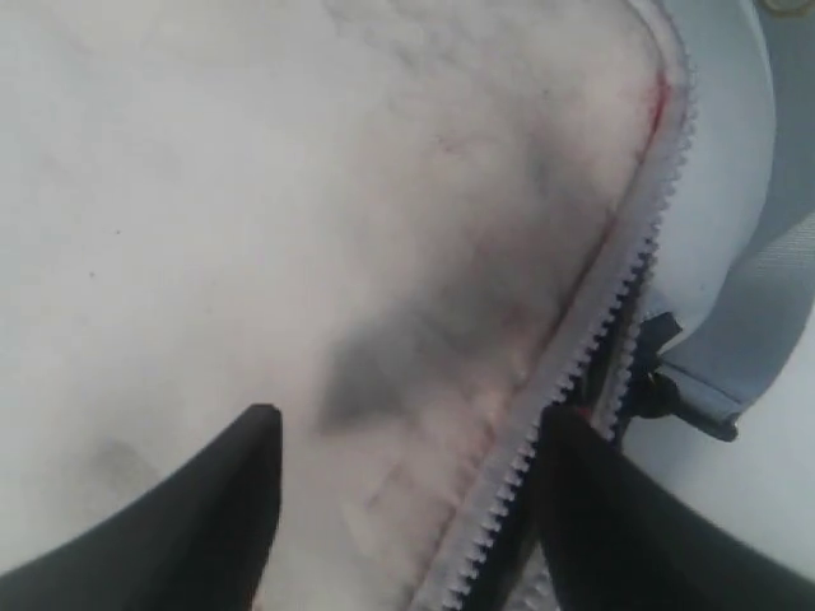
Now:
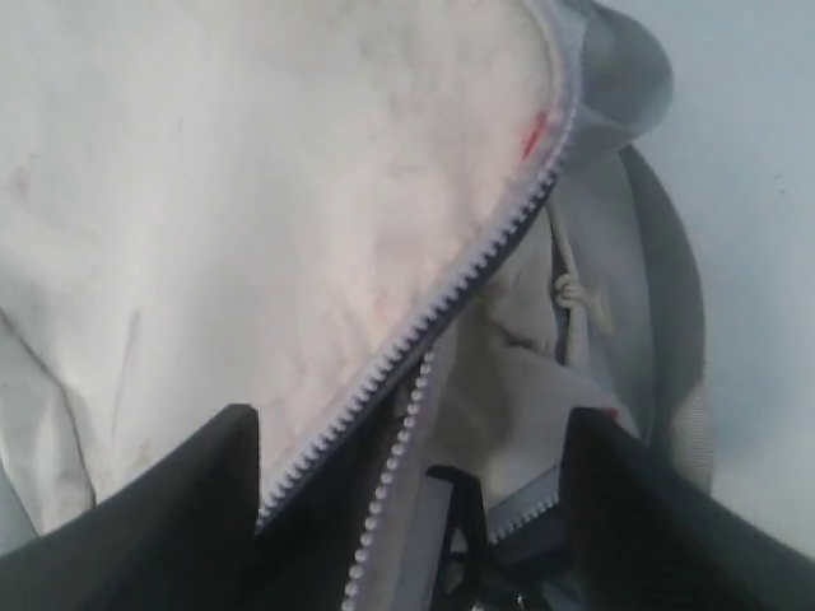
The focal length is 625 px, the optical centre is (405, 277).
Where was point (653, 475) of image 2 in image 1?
on the gripper
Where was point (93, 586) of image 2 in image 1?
on the gripper
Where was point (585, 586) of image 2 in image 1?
on the gripper
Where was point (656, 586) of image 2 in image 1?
on the gripper
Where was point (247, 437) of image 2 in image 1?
on the gripper
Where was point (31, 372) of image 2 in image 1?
out of view
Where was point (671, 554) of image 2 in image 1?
on the gripper
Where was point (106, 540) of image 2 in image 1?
on the gripper
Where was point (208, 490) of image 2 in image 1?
on the gripper
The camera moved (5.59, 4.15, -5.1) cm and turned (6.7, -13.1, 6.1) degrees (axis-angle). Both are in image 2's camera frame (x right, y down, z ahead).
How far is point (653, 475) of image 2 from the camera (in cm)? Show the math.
In image 1: it moves with the camera, so can't triangulate
Estimated depth ~ 9.1 cm
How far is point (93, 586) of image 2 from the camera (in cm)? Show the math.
In image 1: it moves with the camera, so can't triangulate
Estimated depth ~ 6.1 cm
